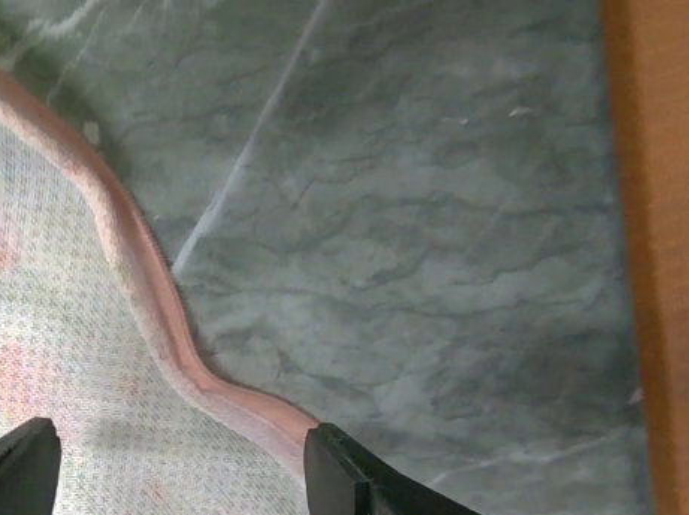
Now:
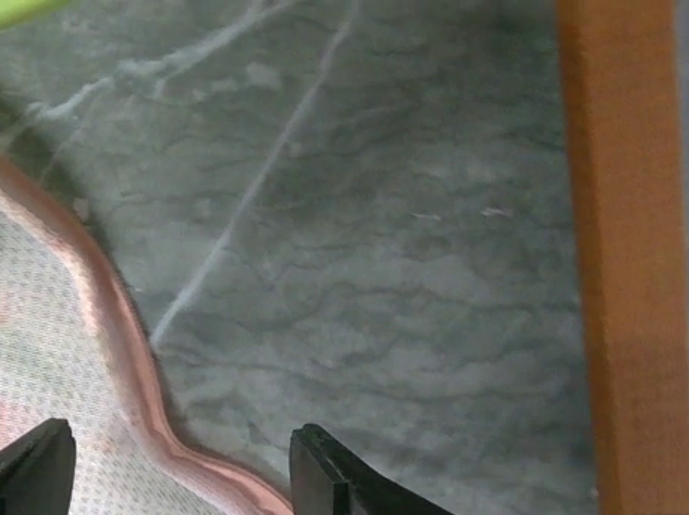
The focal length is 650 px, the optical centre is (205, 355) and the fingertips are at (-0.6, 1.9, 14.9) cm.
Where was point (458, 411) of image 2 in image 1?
[493, 324]
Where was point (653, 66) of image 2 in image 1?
out of view
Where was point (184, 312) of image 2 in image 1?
[206, 238]
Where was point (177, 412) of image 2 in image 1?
[205, 345]
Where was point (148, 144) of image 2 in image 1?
[160, 58]
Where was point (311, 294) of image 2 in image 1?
[337, 210]
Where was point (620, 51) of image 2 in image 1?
out of view
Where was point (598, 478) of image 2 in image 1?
[643, 378]
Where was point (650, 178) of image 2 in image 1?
out of view
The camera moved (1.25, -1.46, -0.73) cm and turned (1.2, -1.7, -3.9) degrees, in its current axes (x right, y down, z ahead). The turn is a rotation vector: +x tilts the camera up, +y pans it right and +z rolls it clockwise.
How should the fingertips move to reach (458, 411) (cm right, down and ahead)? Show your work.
Match in image 1: (493, 324)
Lens distortion: small
Without the rotation = (493, 324) rotated by (-1.2, 1.7, 3.9) degrees = (517, 358)
Parallax in x = 517 − 458 = 59 px
Pixels from centre = 517 − 205 = 312 px
Depth = (focal length × move right − pixels from centre × move ahead) / parallax = (650 × 1.25 − 312 × (-0.73)) / 59 = (812.5 − (-227.76)) / 59 = 1040.26 / 59 = 17.6 cm
Right of the camera = (x − centre x) × depth / focal length = (458 − 205) × 17.6 / 650 = 6.9 cm
Down from the camera = (y − centre y) × depth / focal length = (411 − 355) × 17.6 / 650 = 1.5 cm
Offset = (right, down, depth) − fingertips = (6.9, 1.5, 17.6) − (-0.6, 1.9, 14.9) = (7.5, -0.4, 2.7) cm
Would the fingertips close on that exact spot? no
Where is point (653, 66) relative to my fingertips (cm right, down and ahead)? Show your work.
Match in image 1: out of view, so can't triangulate
Depth ≈ 13.0 cm
Right of the camera ≈ 9.1 cm
Down from the camera ≈ -5.9 cm
Offset = (right, down, depth) − fingertips = (9.1, -5.9, 13.0) − (-0.6, 1.9, 14.9) = (9.7, -7.8, -1.9) cm
Would the fingertips close on that exact spot? no
